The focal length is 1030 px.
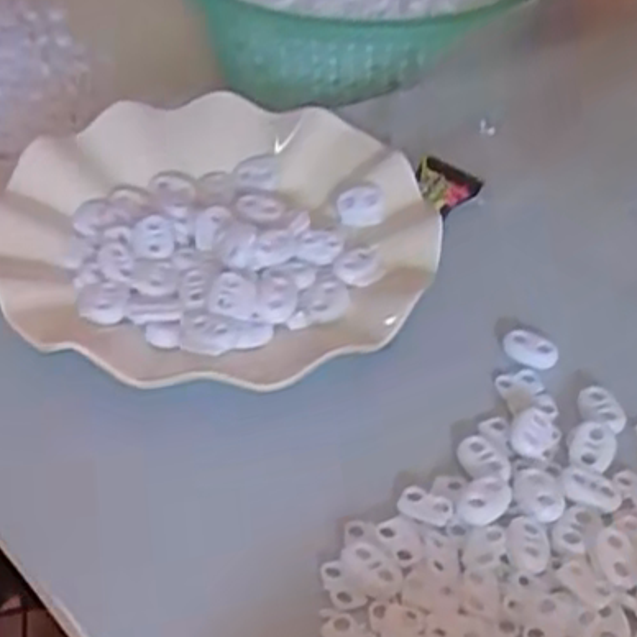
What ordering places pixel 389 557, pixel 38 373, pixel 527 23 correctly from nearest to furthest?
pixel 389 557 < pixel 38 373 < pixel 527 23

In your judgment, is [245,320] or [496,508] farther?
[245,320]

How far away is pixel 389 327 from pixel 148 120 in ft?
0.576

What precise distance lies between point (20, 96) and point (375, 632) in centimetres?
49.2

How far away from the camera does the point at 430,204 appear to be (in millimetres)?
458

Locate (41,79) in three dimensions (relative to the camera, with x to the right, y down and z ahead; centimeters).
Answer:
(-18.6, -16.0, 69.8)

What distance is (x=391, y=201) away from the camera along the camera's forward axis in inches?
17.80

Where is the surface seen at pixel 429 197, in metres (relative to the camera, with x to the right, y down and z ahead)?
(0.049, -0.054, 0.463)

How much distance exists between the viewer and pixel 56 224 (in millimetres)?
447

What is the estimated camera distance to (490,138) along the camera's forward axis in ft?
1.652

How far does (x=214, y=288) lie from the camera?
39.5cm

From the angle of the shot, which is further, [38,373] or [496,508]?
[38,373]

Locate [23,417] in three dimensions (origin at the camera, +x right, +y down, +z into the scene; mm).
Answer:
(-118, 40, 409)

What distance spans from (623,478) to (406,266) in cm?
12.0

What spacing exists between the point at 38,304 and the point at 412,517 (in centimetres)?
16.7

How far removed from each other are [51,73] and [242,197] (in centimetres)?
32.3

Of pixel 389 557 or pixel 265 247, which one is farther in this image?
pixel 265 247

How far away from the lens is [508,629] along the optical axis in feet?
1.042

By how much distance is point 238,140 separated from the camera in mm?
478

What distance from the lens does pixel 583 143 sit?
0.499m

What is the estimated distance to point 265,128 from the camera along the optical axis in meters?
0.481

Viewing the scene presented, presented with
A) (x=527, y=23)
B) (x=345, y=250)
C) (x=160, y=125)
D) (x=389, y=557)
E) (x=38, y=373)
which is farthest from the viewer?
(x=527, y=23)

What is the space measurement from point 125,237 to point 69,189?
8.0 cm
